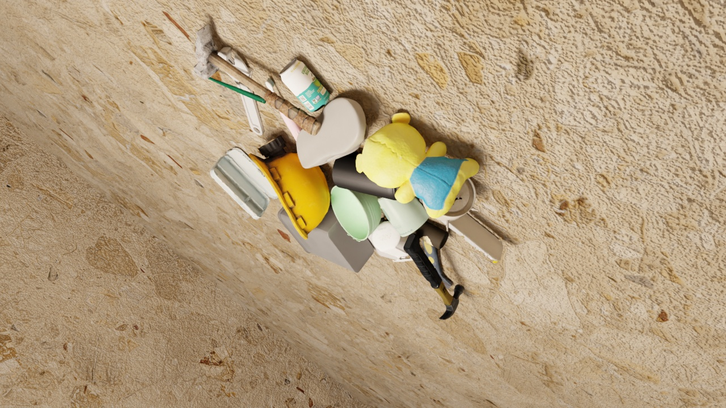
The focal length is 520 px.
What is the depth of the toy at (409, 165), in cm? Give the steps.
Opposite edges: (365, 141), (454, 202)
Physical size across the line of sight ≈ 20.7 cm
Size in pixels = √((454 - 365)² + (202 - 141)²) = 108 px
Distance from the camera = focal length · physical size / size in pixels = 520 · 20.7 / 108 = 99.7 cm
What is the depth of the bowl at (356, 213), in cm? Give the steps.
Opposite edges: (356, 191), (356, 241)
Physical size across the line of sight ≈ 12.1 cm
Size in pixels = 241 - 191 = 50 px
Distance from the camera = focal length · physical size / size in pixels = 520 · 12.1 / 50 = 125.8 cm
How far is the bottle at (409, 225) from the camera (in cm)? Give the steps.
Opposite edges: (391, 200), (438, 249)
Physical size across the line of sight ≈ 16.4 cm
Size in pixels = √((438 - 391)² + (249 - 200)²) = 68 px
Distance from the camera = focal length · physical size / size in pixels = 520 · 16.4 / 68 = 125.4 cm
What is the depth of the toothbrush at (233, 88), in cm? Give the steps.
Opposite edges: (209, 77), (265, 101)
Physical size across the line of sight ≈ 13.9 cm
Size in pixels = √((265 - 209)² + (101 - 77)²) = 61 px
Distance from the camera = focal length · physical size / size in pixels = 520 · 13.9 / 61 = 118.5 cm
